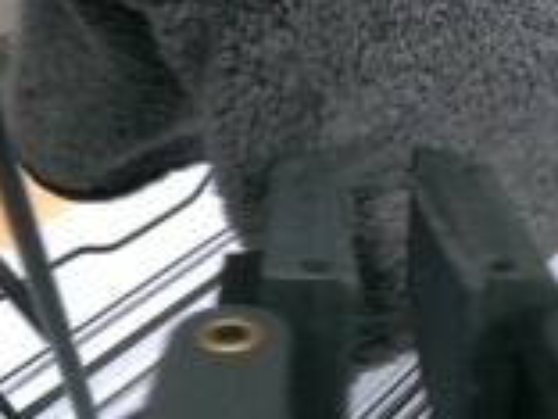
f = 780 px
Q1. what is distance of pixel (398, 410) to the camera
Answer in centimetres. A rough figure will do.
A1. In camera coordinates, pixel (398, 410) has a depth of 34 centimetres.

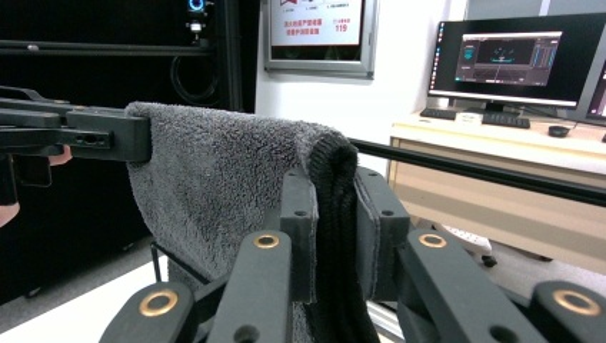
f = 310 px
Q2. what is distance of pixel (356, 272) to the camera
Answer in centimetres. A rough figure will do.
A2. In camera coordinates, pixel (356, 272) has a depth of 9 centimetres.

